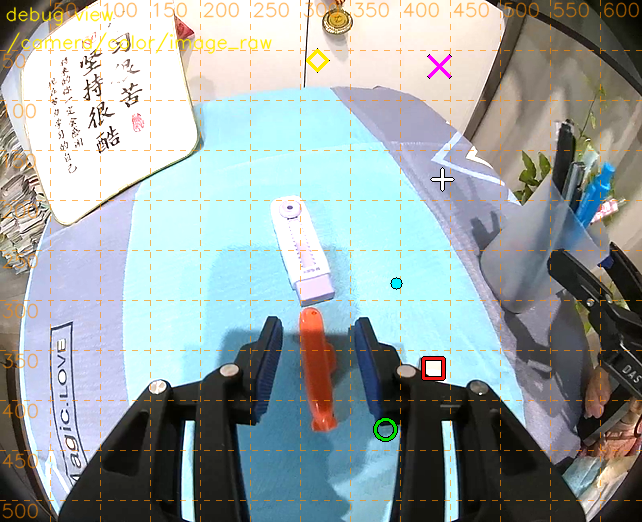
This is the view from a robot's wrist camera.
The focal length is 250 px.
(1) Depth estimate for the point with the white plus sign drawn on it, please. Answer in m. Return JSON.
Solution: {"answer_m": 0.217}
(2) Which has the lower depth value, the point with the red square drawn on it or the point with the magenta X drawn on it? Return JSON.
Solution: {"answer": "point with the red square drawn on it"}
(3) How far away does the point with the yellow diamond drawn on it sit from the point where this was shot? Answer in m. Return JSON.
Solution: {"answer_m": 0.402}
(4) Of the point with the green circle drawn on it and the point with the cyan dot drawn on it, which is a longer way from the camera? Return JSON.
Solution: {"answer": "point with the cyan dot drawn on it"}
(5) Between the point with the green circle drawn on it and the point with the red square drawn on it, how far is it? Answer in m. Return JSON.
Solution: {"answer_m": 0.045}
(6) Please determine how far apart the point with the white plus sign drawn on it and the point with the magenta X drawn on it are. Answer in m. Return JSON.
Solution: {"answer_m": 0.501}
